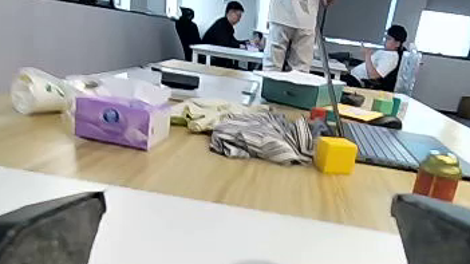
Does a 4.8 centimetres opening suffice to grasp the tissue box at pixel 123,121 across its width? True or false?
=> False.
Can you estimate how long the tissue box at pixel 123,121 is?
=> 14.2 centimetres.
